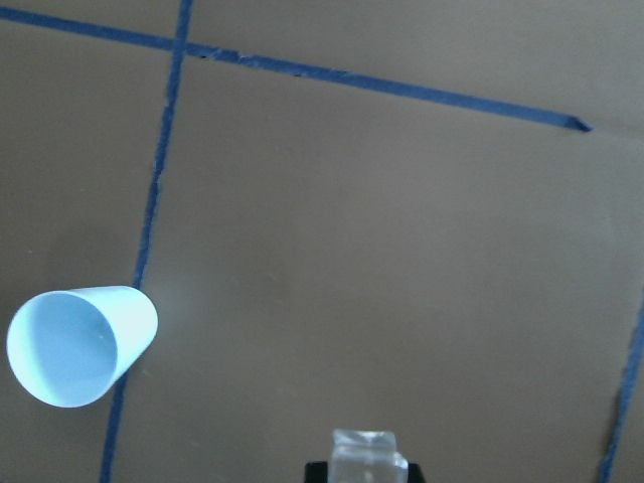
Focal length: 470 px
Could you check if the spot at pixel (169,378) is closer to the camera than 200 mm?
No.
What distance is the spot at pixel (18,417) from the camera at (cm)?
Roughly 39.7 cm from the viewpoint.
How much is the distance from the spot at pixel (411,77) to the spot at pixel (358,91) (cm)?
About 4.1 cm apart.
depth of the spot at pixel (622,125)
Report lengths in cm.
It's about 34.7 cm away.
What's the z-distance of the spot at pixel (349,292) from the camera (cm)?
37.1 cm, roughly.
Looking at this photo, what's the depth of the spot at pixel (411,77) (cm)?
About 35.5 cm.
